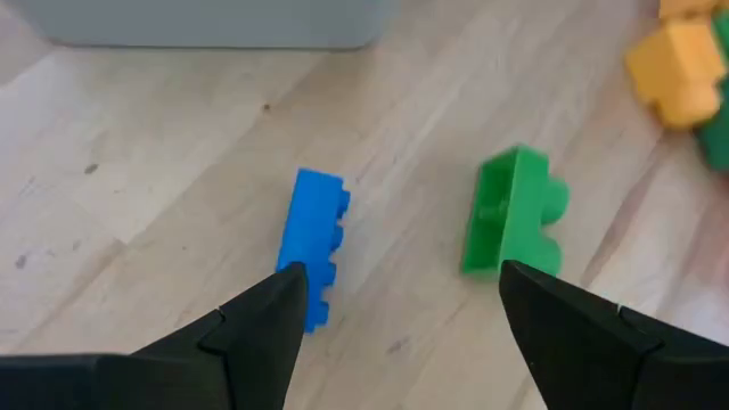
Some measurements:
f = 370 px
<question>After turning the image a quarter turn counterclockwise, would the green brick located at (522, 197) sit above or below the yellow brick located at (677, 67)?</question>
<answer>below</answer>
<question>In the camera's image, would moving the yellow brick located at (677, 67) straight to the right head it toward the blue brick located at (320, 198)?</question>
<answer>no</answer>
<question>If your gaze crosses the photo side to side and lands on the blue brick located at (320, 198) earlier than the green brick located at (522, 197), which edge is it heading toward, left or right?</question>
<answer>right</answer>
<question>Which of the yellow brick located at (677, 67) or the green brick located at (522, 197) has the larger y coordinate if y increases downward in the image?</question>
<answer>the green brick</answer>
